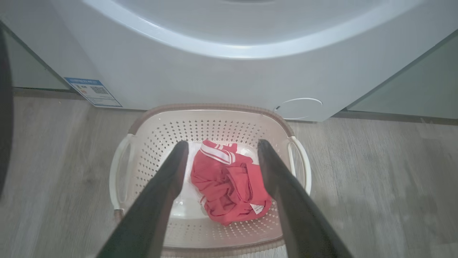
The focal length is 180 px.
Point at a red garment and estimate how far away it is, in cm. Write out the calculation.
Pixel: (229, 186)
Edges: (213, 142), (242, 221)
Apparent size = √((242 - 213)² + (221 - 142)²) = 84 px
Physical size ≈ 18.7 cm
Distance from the camera = focal length · physical size / apparent size = 180 · 18.7 / 84 = 40.1 cm
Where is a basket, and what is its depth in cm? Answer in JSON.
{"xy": [161, 136], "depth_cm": 39.2}
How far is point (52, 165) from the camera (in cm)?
41.5
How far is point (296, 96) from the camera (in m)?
0.385
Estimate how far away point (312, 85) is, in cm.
34.1
